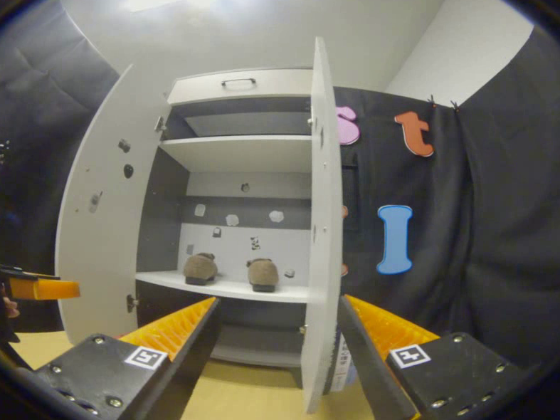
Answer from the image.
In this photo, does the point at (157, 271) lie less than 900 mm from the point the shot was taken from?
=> yes
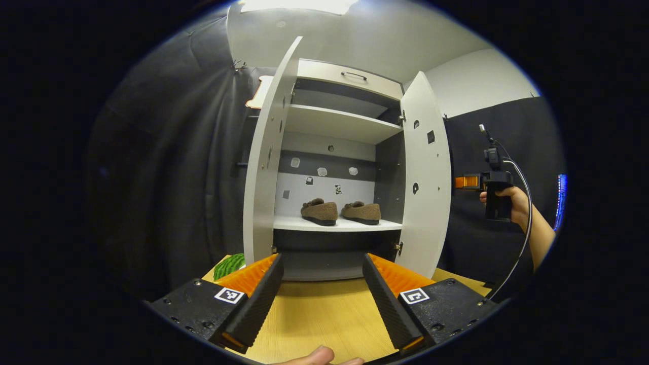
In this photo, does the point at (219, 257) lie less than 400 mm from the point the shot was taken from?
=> no
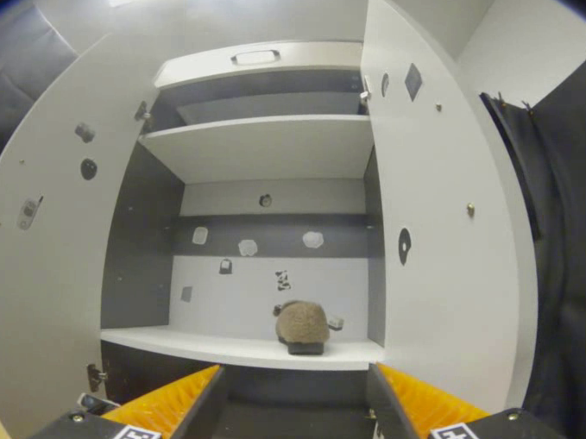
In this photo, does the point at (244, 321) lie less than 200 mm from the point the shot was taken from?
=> no
